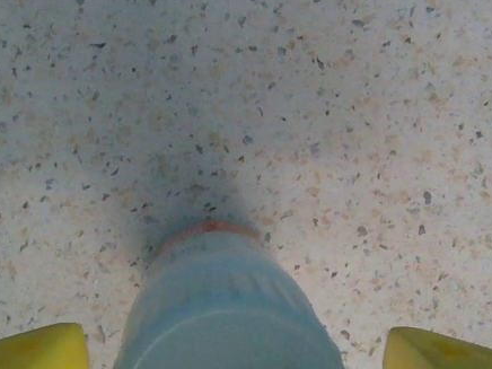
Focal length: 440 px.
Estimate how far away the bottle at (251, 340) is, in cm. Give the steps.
Real size ≈ 3.5 cm
Edge pixels: (123, 340), (330, 340)
Apparent size = 330 − 123 = 207 px
Distance = focal length × real size ÷ apparent size = 440 × 3.5 ÷ 207 = 7.4 cm
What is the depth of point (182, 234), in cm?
14.5
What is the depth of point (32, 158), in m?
0.147
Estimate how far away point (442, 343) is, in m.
0.084
